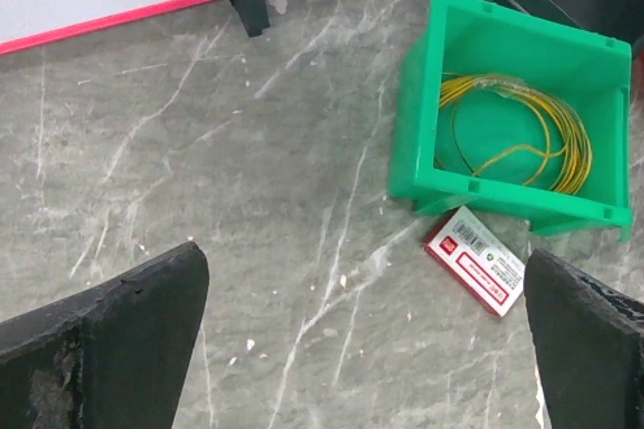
Would the test x > width / 2 evaluate to true for the glossy plastic green bin near (482,40)?
yes
Moving sideways, through which edge could the neat yellow coil near (508,87) leave the frame only after the longer trip: right or left?
left
Is a small rightward camera yaw a good way to centre the neat yellow coil near (508,87)?
yes
To centre the glossy plastic green bin near (482,40) in the photo, should the camera be panned left or right?
right
